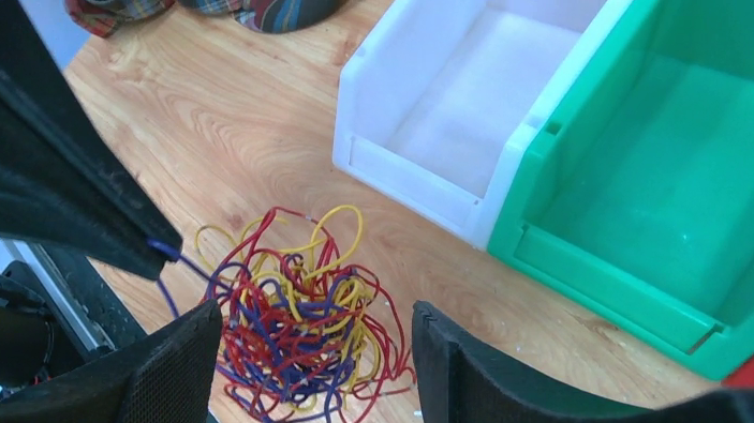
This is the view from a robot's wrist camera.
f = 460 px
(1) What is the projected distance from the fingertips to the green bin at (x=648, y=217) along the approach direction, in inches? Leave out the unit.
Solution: 4.1
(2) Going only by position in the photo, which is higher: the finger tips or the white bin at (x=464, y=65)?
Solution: the white bin at (x=464, y=65)
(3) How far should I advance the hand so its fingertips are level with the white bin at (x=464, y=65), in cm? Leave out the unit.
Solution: 24.0
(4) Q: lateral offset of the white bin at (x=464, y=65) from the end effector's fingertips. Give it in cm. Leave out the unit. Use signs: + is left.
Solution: -9.9
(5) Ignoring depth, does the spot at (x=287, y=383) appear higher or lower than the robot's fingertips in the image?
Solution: lower
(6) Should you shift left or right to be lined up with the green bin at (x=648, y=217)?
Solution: right
